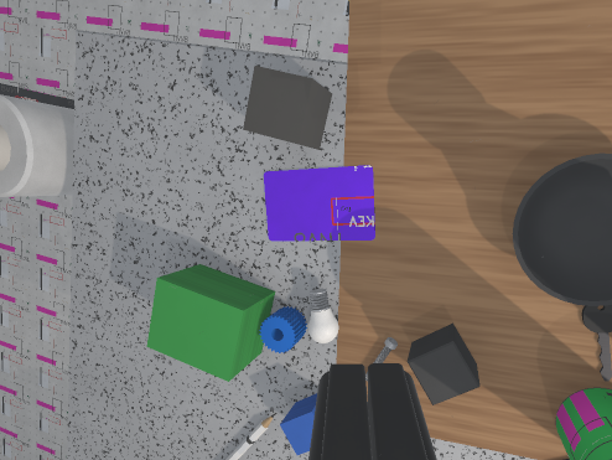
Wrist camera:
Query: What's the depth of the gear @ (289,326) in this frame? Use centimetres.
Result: 27.5 centimetres.
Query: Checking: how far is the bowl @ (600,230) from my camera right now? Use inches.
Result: 8.1 inches.
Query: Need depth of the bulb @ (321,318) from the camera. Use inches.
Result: 10.6 inches.
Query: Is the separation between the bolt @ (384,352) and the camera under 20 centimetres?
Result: No.
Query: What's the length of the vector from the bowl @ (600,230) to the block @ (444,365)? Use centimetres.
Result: 12.9 centimetres.
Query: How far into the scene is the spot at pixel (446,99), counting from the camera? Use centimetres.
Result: 23.7 centimetres.
